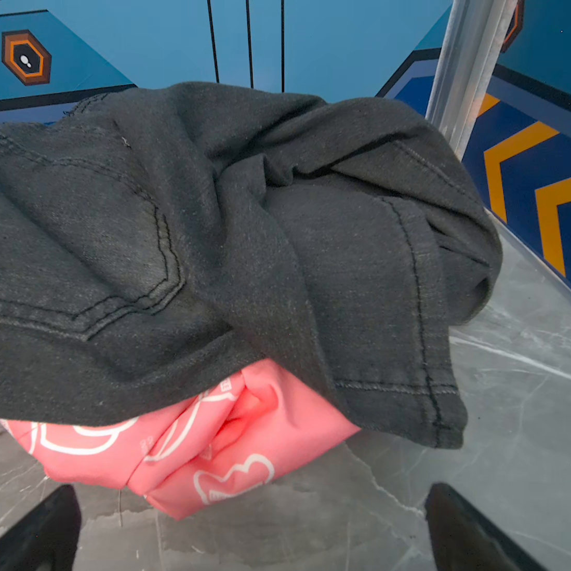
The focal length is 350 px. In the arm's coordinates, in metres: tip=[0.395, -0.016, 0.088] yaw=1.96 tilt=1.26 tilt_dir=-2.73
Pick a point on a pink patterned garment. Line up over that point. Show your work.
Pink patterned garment: pixel (193, 453)
Where the gripper would land: (261, 567)
Gap right in the image ≈ -0.024 m
Gap up in the image ≈ 0.027 m
Image right, in the arm's axes = (cos(yaw), sin(yaw)) = (cos(1.96), sin(1.96)) = (-0.379, 0.925)
Image up, in the arm's axes = (-sin(yaw), cos(yaw)) = (-0.925, -0.379)
Move = gap right × image right + gap up × image up = -0.024 × (-0.379, 0.925) + 0.027 × (-0.925, -0.379) = (-0.016, -0.032) m
New position = tip + move = (0.395, -0.016) + (-0.016, -0.032) = (0.379, -0.048) m
Distance to move = √((-0.016)² + (-0.032)²) = 0.036 m
Lined up before the move (within 0.02 m)? 0.036 ≥ 0.02, so no
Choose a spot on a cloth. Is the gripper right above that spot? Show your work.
Cloth: pixel (57, 274)
Where the gripper would land: (261, 567)
Gap right in the image ≈ -0.075 m
Gap up in the image ≈ 0.075 m
Image right, in the arm's axes = (cos(yaw), sin(yaw)) = (cos(1.96), sin(1.96)) = (-0.379, 0.925)
Image up, in the arm's axes = (-sin(yaw), cos(yaw)) = (-0.925, -0.379)
Move = gap right × image right + gap up × image up = -0.075 × (-0.379, 0.925) + 0.075 × (-0.925, -0.379) = (-0.041, -0.098) m
New position = tip + move = (0.395, -0.016) + (-0.041, -0.098) = (0.354, -0.114) m
Distance to move = √((-0.041)² + (-0.098)²) = 0.106 m
Lined up (within 0.02 m)? 0.106 ≥ 0.02, so no
